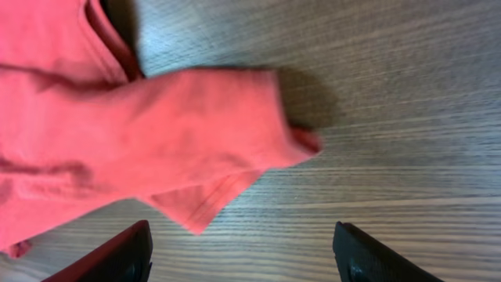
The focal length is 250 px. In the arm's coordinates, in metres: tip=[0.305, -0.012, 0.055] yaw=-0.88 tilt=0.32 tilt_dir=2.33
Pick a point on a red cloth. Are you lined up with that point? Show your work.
Red cloth: at (169, 139)
Spot straight below the gripper: (281, 158)
Gap right in the picture: about -0.072 m
Gap up in the picture: about 0.001 m
Picture right, in the arm's axes = (cos(yaw), sin(yaw)) = (cos(-0.88), sin(-0.88)) = (0.637, -0.771)
Picture up, in the arm's axes = (-sin(yaw), cos(yaw)) = (0.771, 0.637)
Move = gap right * picture right + gap up * picture up = -0.072 * (0.637, -0.771) + 0.001 * (0.771, 0.637) = (-0.045, 0.056) m
Goal = tip + move = (0.305, -0.012) + (-0.045, 0.056) = (0.260, 0.044) m
Length of the move = sqrt((-0.045)^2 + 0.056^2) = 0.072 m
Lined up (within 0.02 m)? 0.072 >= 0.02, so no
